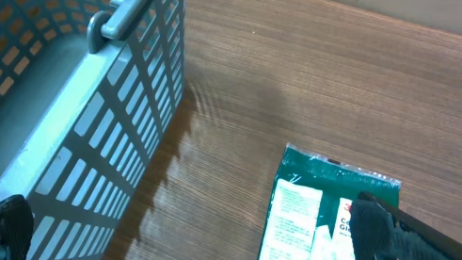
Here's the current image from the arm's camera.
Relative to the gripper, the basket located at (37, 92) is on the left.
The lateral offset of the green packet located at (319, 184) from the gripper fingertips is 15.0 cm to the right.
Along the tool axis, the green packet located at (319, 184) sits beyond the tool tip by 21.0 cm.
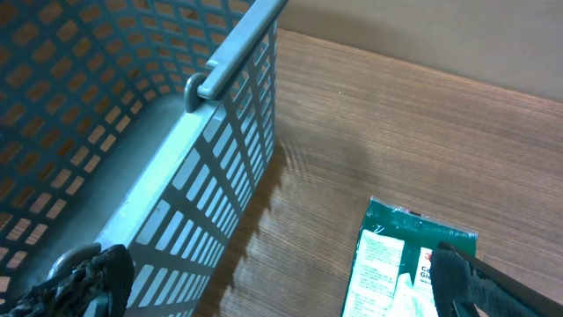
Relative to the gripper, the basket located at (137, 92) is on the left.
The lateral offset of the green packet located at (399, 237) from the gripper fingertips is 14.7 cm to the right.
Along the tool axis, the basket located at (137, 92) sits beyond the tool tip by 37.4 cm.
